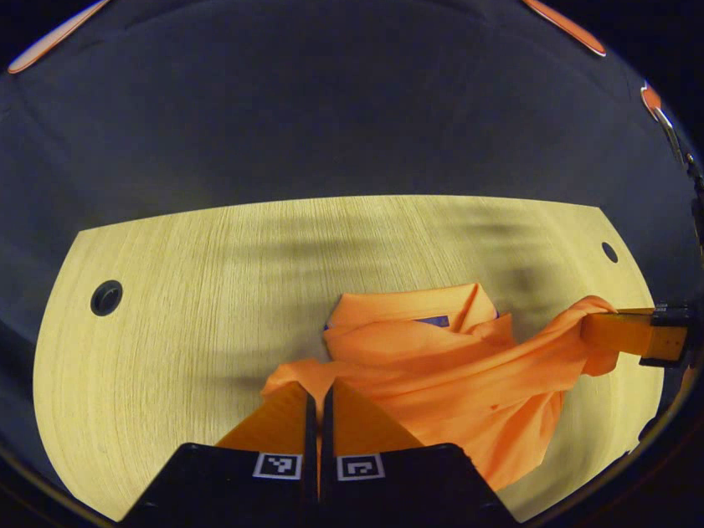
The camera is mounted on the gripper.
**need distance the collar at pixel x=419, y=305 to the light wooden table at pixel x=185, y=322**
approximately 24.9 centimeters

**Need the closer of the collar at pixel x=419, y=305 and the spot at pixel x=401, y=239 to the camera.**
the collar at pixel x=419, y=305

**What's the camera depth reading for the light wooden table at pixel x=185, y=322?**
approximately 23.9 centimeters

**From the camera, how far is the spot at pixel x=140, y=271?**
approximately 27.5 centimeters

